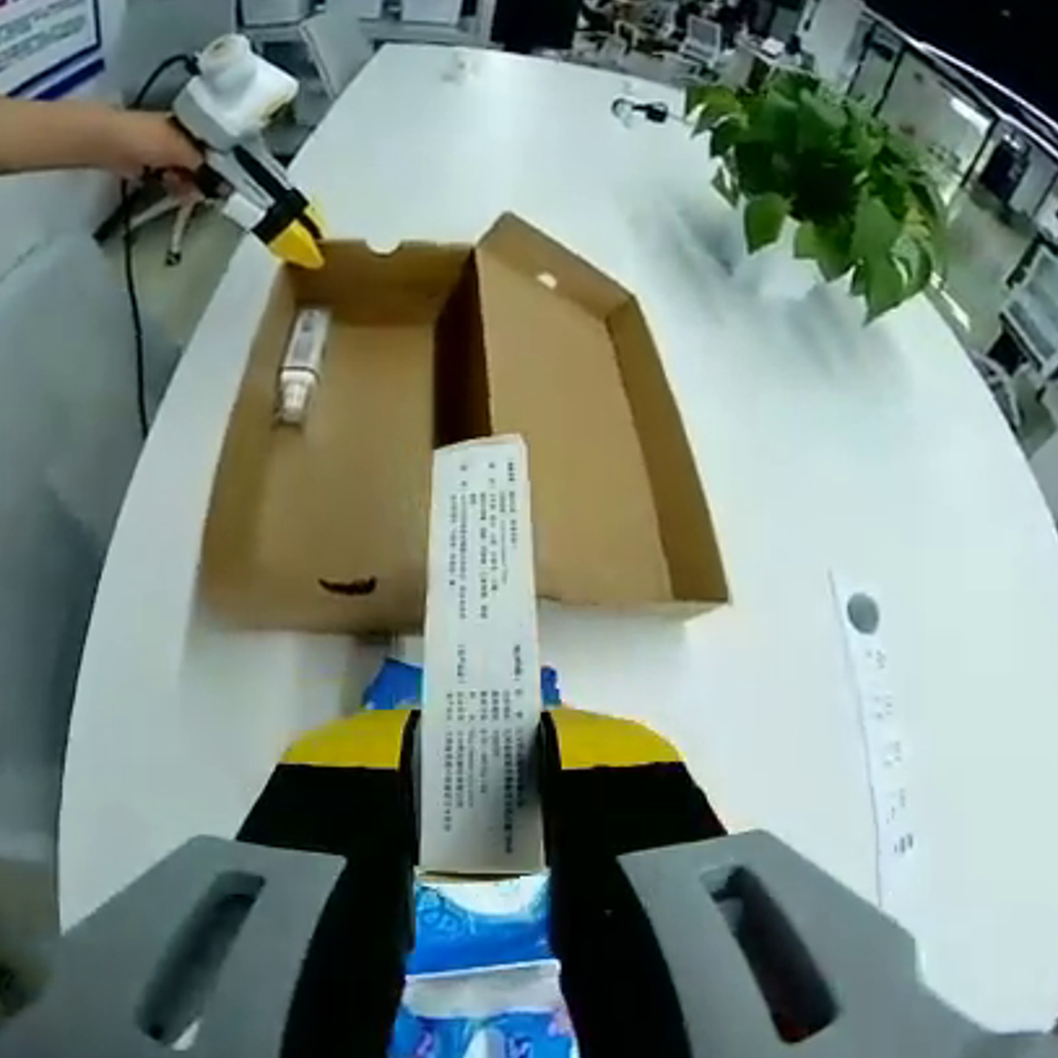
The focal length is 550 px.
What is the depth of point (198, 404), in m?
0.408
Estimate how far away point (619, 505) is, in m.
0.359
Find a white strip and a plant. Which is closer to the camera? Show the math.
White strip: at (482, 690), depth ≈ 11.6 cm
Plant: at (804, 154), depth ≈ 43.1 cm
Compare the depths: 11.6 < 43.1
Answer: white strip
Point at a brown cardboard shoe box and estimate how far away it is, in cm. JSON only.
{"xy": [497, 336], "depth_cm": 36.8}
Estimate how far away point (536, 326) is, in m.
0.411
